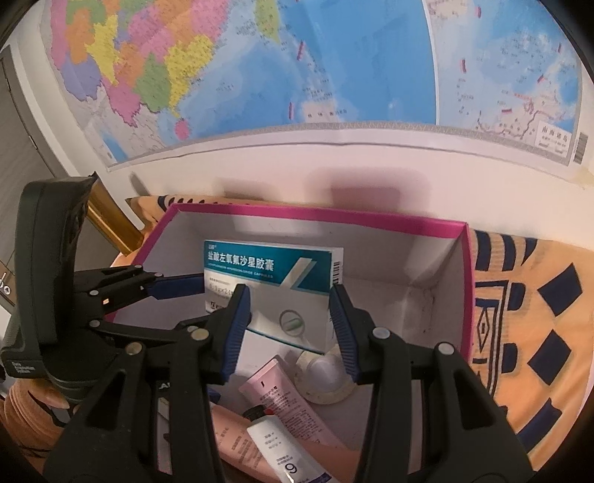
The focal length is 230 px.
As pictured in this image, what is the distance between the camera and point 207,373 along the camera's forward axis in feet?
0.207

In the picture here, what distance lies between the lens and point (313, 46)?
0.388 feet

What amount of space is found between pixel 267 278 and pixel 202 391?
0.318 feet

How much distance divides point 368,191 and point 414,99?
0.100 metres

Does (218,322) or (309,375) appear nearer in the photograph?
(218,322)

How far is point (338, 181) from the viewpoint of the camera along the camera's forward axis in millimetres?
212

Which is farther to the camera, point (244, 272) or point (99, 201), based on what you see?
point (99, 201)

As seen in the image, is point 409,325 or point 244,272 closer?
point 244,272

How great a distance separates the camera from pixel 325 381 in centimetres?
17.2

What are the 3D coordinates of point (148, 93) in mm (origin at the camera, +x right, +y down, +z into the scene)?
(-180, -180, 213)

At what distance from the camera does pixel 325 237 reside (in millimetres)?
185

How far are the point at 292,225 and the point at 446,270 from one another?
0.436 ft

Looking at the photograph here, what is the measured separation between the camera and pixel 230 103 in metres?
0.189

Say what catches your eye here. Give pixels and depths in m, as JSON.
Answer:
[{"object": "pink-rimmed carton", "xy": [469, 279], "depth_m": 0.096}]

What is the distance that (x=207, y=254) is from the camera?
0.184 metres

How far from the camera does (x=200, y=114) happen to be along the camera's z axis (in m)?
0.214

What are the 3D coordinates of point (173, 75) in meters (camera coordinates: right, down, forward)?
(-0.124, -0.170, 0.181)

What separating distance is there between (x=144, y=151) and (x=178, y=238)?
209 millimetres
